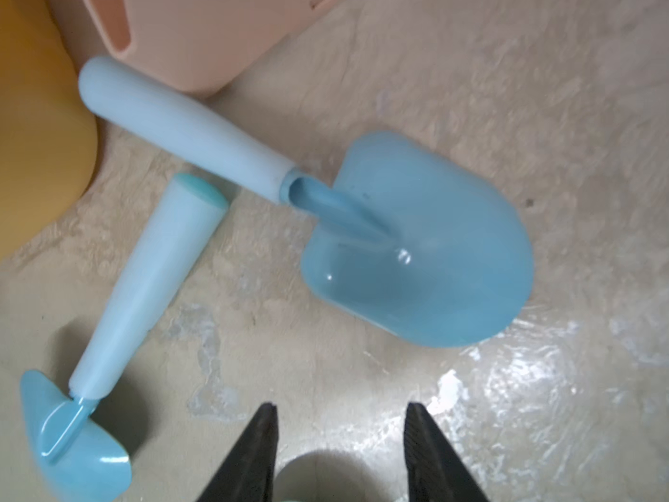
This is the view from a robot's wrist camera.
* **measured depth of the spot at column 581, row 162:** 12.3 centimetres
* **farther item, the spot at column 186, row 29 vs the spot at column 155, row 446:** The spot at column 155, row 446
* **the spot at column 372, row 360-the spot at column 19, row 285 closer to camera:** The spot at column 372, row 360
